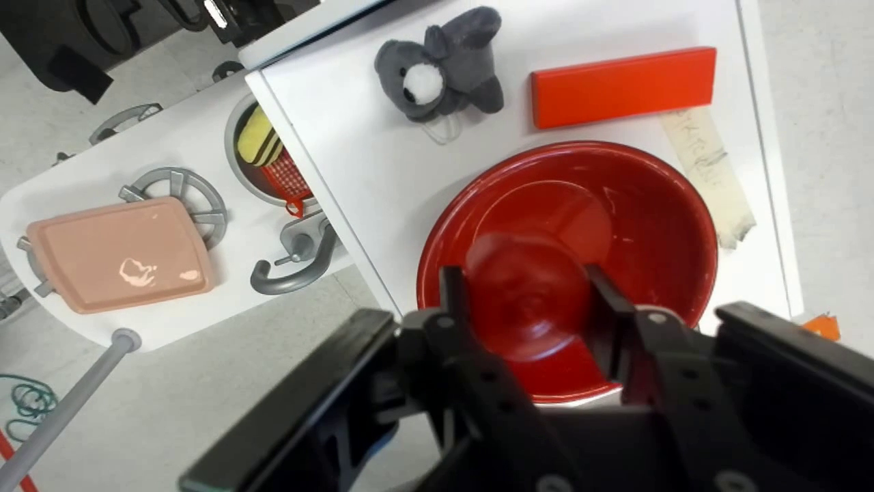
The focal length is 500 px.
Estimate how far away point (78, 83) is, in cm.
37.9
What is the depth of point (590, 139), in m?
0.283
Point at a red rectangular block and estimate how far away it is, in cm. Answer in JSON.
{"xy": [657, 83], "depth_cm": 25.8}
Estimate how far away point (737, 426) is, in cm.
8.2
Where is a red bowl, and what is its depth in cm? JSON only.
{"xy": [593, 195], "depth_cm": 29.5}
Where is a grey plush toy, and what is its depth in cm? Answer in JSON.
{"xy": [438, 77], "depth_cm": 22.9}
